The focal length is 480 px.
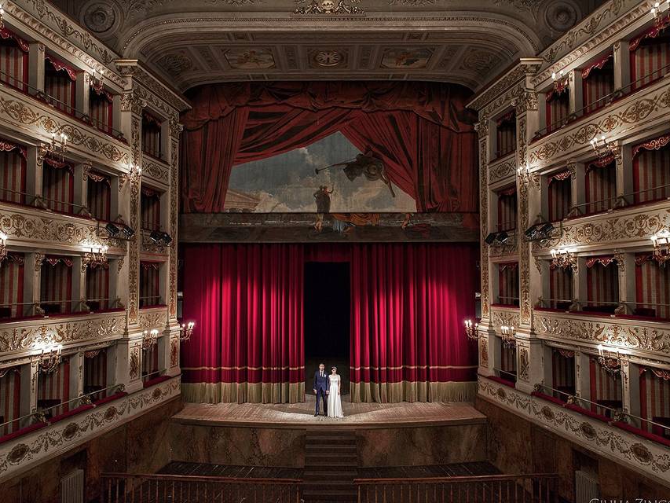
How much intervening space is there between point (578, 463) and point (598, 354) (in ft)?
8.16

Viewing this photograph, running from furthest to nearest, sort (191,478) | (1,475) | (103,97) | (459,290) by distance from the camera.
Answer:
(459,290) > (103,97) > (191,478) > (1,475)

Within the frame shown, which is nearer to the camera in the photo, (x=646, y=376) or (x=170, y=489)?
(x=646, y=376)

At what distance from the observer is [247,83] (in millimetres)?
15887

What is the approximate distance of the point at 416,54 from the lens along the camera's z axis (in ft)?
46.6

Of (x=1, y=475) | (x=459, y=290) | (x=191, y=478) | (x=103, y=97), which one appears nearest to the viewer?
(x=1, y=475)

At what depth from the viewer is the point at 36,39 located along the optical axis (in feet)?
31.4

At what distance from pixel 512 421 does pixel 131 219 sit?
11.3 meters

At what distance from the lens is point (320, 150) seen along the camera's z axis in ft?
52.1

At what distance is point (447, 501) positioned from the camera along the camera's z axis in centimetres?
1110

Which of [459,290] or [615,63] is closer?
[615,63]

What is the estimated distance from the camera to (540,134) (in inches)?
485

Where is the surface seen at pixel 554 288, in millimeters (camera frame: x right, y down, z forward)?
(5526, 918, 12118)

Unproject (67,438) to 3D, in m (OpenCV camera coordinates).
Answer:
(-5.57, 3.89, 9.83)

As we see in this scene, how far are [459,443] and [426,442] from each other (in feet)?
3.14

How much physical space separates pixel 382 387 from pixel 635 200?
912 cm

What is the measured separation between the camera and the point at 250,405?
49.3 feet

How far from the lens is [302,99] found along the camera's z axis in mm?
15941

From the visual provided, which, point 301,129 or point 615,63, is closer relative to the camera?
point 615,63

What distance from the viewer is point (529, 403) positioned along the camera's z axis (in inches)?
473

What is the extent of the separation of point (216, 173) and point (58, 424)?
345 inches

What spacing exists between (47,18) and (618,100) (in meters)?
11.9

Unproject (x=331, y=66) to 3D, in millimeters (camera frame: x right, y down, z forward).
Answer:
(-127, -5743, 14813)
